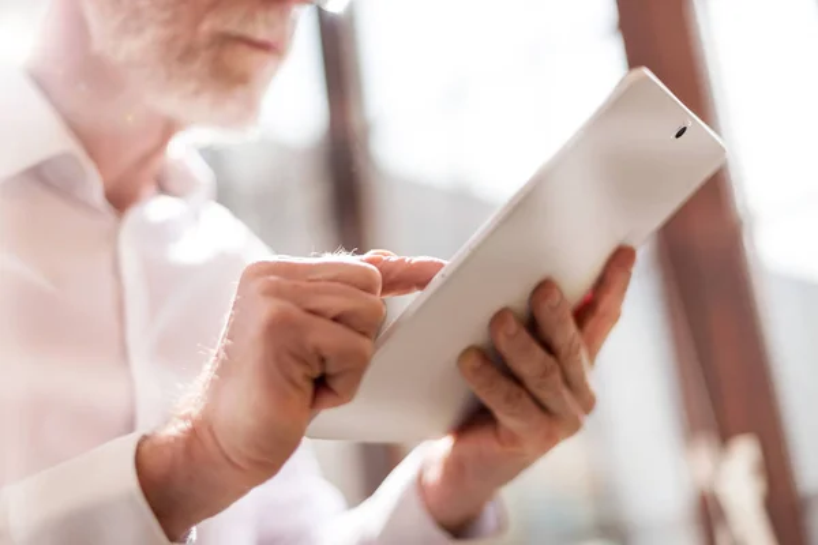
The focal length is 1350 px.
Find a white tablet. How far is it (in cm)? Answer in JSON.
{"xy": [532, 252], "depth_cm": 62.6}
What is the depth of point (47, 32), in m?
0.823
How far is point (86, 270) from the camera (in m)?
0.768
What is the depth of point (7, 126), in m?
0.769
